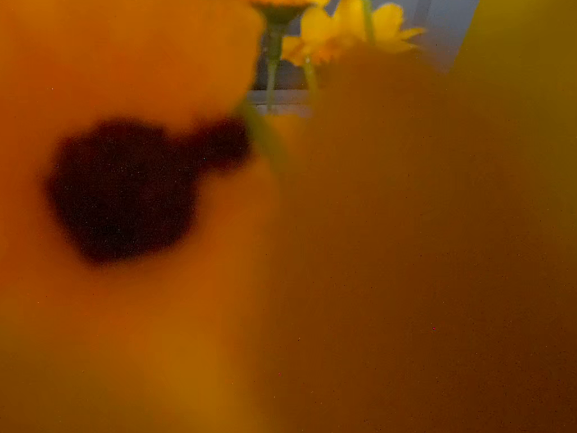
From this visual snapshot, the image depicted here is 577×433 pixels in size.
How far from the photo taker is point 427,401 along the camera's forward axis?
0.068 metres

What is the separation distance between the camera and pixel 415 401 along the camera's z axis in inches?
2.69

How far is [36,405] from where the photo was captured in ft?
0.202

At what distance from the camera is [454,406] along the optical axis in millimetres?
67
